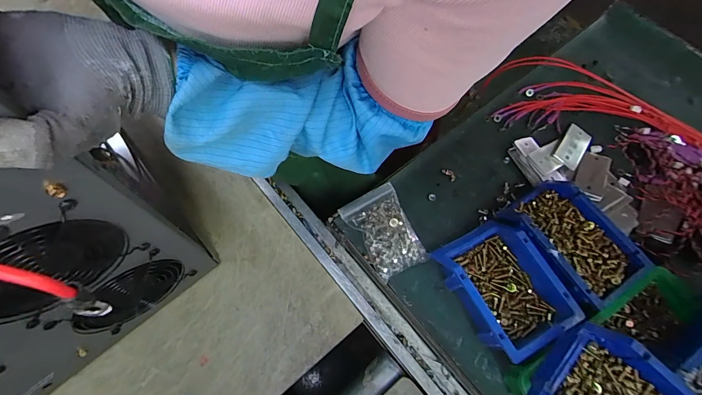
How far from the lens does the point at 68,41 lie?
0.21 metres

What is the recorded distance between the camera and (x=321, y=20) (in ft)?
0.57

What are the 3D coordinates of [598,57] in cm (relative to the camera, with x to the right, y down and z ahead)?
(48.0, -27.3, 67.4)

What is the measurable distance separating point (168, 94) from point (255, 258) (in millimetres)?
316

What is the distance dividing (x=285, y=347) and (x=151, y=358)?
0.559 ft

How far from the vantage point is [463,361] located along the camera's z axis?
45.0 centimetres

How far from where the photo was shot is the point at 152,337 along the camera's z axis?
45.6 cm

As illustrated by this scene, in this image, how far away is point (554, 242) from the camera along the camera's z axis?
1.479ft

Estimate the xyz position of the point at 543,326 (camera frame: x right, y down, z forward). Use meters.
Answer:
(0.233, 0.156, 0.419)

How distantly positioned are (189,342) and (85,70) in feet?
1.23

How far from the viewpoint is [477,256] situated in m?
0.47

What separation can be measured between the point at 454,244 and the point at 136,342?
0.44 m

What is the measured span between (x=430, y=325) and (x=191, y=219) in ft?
1.24

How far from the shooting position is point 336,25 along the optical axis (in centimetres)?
17.6

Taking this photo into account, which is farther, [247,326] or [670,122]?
[670,122]

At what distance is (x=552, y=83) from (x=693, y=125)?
0.23 metres

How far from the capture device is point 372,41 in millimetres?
213

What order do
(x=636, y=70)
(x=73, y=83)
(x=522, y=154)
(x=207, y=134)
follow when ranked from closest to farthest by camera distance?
1. (x=73, y=83)
2. (x=207, y=134)
3. (x=522, y=154)
4. (x=636, y=70)

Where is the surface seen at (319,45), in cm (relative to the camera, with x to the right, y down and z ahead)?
(-1.7, -8.4, 19.1)

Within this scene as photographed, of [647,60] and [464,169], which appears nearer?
[464,169]

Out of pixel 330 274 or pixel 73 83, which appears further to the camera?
pixel 330 274

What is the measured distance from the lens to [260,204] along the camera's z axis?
1.776 ft

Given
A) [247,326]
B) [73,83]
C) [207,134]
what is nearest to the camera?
[73,83]
